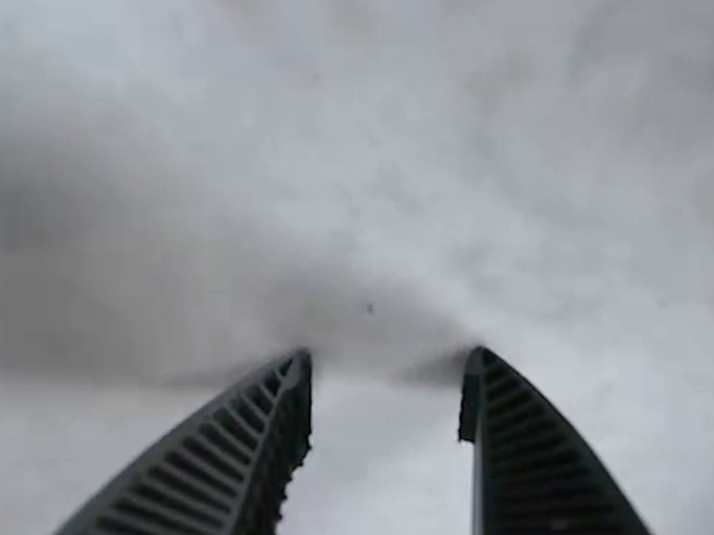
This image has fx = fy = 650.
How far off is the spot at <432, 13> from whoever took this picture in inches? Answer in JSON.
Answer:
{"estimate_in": 3.7}
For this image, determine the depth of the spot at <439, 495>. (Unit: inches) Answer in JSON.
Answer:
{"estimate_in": 6.8}
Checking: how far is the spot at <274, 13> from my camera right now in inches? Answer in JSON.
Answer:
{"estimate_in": 3.6}
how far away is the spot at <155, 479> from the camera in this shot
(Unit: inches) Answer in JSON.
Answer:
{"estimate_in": 3.6}
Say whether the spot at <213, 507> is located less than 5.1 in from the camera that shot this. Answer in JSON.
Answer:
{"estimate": true}
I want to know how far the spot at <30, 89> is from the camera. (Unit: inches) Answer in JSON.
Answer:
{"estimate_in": 3.7}
